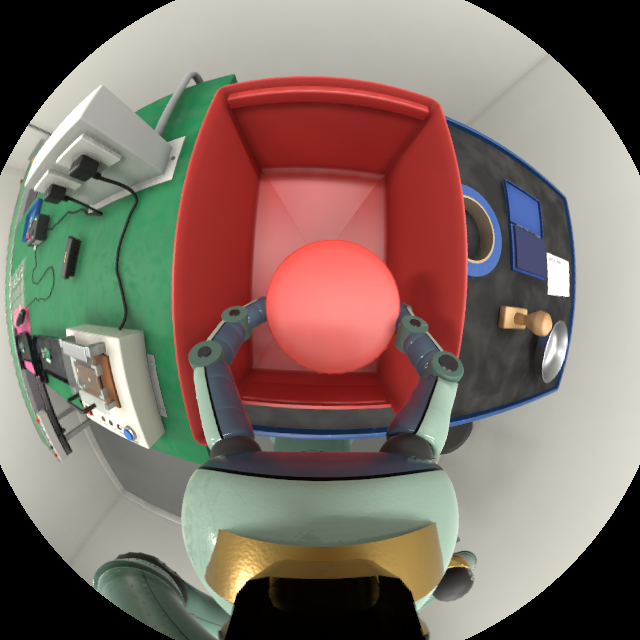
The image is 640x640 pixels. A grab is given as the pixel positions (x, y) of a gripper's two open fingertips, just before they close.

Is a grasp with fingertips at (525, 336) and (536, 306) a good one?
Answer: Yes

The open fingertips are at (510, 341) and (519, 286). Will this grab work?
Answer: No

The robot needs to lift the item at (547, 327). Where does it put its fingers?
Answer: [[529, 341], [534, 301]]

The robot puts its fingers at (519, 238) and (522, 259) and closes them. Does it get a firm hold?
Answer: No

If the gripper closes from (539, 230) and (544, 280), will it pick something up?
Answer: No

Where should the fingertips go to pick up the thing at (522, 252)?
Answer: [[525, 225], [531, 281]]

